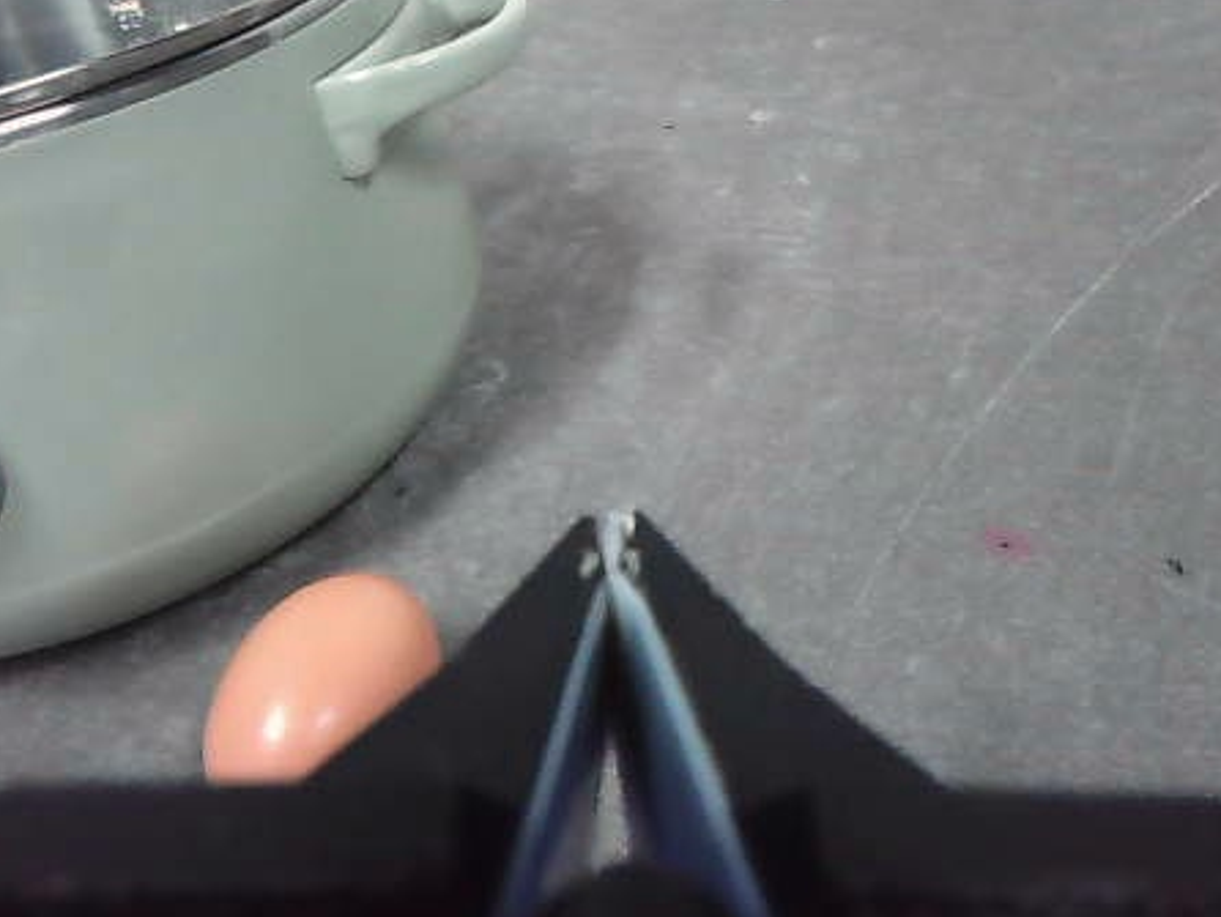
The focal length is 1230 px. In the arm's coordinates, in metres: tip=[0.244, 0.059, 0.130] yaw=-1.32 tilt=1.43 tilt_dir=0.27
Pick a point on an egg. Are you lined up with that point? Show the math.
Egg: at (316, 674)
Where the gripper would land if lowered vertically: below the image
Offset right in the image ≈ -0.064 m
Offset up in the image ≈ 0.070 m
Image right, in the arm's axes = (cos(yaw), sin(yaw)) = (cos(-1.32), sin(-1.32)) = (0.248, -0.969)
Image up, in the arm's axes = (-sin(yaw), cos(yaw)) = (0.969, 0.248)
Move = offset right · image right + offset up · image up = -0.064 · (0.248, -0.969) + 0.070 · (0.969, 0.248) = (0.052, 0.079) m
Target = tip + move = (0.244, 0.059) + (0.052, 0.079) = (0.296, 0.138) m
Distance to move = √(0.052² + 0.079²) = 0.095 m
Lined up (within 0.02 m)? 0.095 ≥ 0.02, so no
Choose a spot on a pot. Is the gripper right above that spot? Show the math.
Pot: at (130, 343)
Where the gripper would land if lowered vertically: below the image
Offset right in the image ≈ -0.103 m
Offset up in the image ≈ 0.115 m
Image right, in the arm's axes = (cos(yaw), sin(yaw)) = (cos(-1.32), sin(-1.32)) = (0.248, -0.969)
Image up, in the arm's axes = (-sin(yaw), cos(yaw)) = (0.969, 0.248)
Move = offset right · image right + offset up · image up = -0.103 · (0.248, -0.969) + 0.115 · (0.969, 0.248) = (0.086, 0.128) m
Target = tip + move = (0.244, 0.059) + (0.086, 0.128) = (0.330, 0.187) m
Distance to move = √(0.086² + 0.128²) = 0.154 m
Lined up (within 0.02 m)? 0.154 ≥ 0.02, so no
